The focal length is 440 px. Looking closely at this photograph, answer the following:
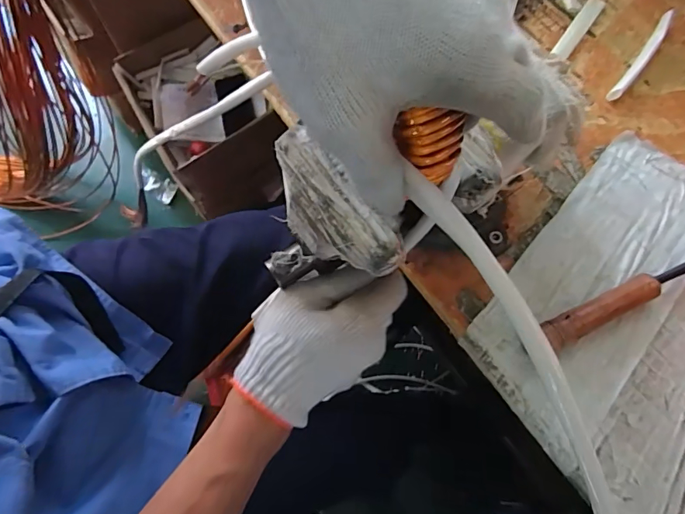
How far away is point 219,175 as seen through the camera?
1011 mm

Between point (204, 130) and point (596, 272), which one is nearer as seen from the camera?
point (596, 272)

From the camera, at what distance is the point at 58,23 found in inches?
38.51

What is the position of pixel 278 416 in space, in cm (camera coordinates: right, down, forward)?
(-4.2, 10.4, 29.1)

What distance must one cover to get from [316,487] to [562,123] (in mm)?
975

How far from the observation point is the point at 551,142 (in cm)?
31.1

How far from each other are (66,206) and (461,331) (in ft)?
3.960

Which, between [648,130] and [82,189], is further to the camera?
[82,189]

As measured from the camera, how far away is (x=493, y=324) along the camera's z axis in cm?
36.0

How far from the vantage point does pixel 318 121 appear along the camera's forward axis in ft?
0.587

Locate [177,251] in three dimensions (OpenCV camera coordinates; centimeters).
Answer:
(-18.6, -0.7, 50.7)

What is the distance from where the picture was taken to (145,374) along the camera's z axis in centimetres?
49.4

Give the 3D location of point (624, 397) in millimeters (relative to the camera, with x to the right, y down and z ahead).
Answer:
(220, 110, 341)

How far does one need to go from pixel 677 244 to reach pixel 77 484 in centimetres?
58.3

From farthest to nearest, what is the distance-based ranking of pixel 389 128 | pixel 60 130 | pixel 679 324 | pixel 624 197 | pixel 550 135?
pixel 60 130 → pixel 624 197 → pixel 679 324 → pixel 550 135 → pixel 389 128

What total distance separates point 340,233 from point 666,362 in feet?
0.974

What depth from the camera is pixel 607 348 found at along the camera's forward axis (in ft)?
1.150

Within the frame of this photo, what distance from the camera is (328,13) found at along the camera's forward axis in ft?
0.527

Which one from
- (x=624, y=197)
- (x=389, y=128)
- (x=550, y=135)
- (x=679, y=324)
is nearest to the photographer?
(x=389, y=128)

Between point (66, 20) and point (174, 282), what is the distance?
814 millimetres

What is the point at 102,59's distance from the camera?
3.454 ft

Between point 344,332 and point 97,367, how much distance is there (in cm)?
27.7

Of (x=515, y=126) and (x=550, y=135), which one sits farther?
(x=550, y=135)
